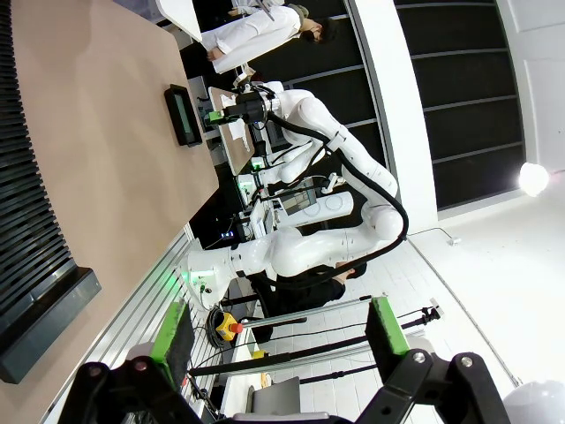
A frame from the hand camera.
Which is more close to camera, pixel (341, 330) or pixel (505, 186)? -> pixel (341, 330)
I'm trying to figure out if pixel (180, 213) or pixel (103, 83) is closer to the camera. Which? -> pixel (103, 83)
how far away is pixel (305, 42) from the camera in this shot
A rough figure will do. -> around 4.2 metres
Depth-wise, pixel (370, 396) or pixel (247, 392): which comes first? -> pixel (247, 392)
